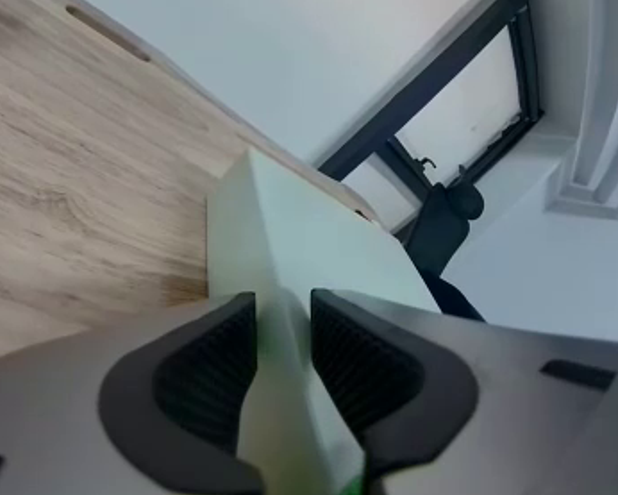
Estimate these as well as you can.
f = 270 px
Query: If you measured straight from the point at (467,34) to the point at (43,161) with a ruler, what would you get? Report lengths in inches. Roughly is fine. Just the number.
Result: 45
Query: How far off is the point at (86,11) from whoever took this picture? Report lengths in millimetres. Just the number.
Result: 173
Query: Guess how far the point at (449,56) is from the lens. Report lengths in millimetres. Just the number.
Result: 736
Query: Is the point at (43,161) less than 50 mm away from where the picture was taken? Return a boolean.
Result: false
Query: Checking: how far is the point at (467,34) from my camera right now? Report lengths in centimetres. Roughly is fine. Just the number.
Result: 69
